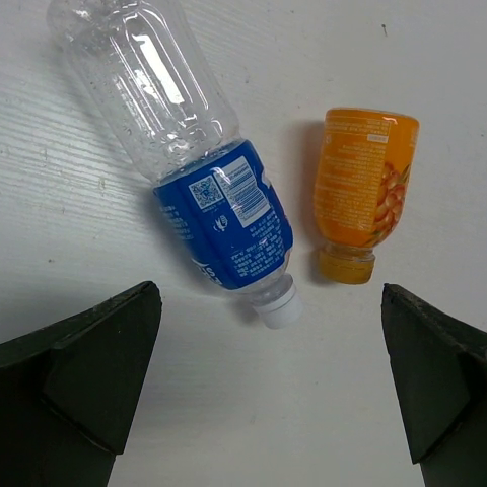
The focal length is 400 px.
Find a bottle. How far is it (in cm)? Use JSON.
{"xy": [132, 50], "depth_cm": 23.8}
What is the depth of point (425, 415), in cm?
10.2
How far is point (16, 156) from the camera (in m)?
0.212
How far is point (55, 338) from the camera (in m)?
0.090
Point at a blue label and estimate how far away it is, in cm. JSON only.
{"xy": [222, 208], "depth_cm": 20.6}
